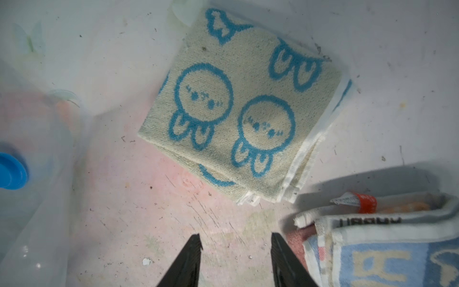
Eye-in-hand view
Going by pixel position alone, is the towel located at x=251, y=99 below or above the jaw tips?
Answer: Above
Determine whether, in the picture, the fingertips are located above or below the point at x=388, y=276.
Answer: Above
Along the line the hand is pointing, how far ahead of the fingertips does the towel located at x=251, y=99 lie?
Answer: Around 7.7 centimeters
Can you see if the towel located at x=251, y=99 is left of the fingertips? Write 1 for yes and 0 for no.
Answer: 0
